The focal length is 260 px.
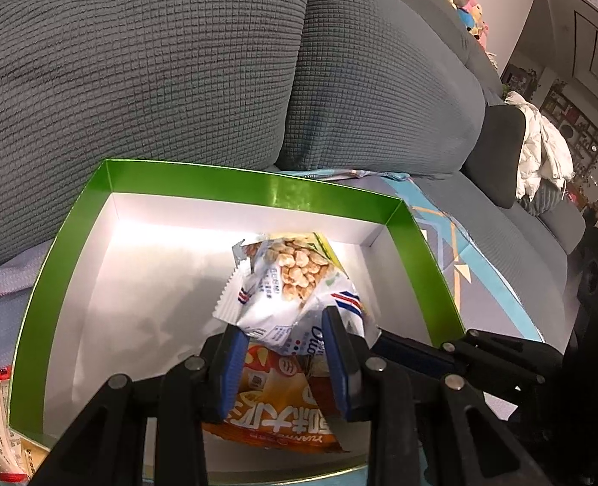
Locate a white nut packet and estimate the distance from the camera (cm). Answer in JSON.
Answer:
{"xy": [286, 286], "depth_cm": 11.0}

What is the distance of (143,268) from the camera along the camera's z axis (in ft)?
0.62

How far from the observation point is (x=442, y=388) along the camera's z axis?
0.06 meters

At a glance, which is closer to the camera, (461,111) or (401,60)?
(401,60)

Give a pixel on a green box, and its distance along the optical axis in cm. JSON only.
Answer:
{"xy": [187, 176], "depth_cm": 18.9}

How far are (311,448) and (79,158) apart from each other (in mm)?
240

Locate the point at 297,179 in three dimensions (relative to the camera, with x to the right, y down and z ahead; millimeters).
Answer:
(-1, -51, 208)

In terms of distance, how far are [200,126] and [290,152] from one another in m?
0.16

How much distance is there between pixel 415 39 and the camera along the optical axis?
0.910ft

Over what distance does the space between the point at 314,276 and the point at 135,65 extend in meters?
0.19

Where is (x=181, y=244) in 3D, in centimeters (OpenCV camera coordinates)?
(-10.2, 0.1, 21.5)

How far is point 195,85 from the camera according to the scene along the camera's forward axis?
0.18m

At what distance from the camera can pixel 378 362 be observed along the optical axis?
77mm

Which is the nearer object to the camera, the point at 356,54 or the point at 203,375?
the point at 203,375

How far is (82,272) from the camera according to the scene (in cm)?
14.1

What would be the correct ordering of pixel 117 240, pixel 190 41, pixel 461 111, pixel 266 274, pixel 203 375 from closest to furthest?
pixel 203 375 → pixel 266 274 → pixel 190 41 → pixel 117 240 → pixel 461 111

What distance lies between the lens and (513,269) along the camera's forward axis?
406 mm

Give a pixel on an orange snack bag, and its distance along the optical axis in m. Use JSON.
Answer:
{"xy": [277, 423], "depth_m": 0.100}

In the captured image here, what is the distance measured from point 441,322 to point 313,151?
261mm

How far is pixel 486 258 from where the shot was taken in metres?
0.37
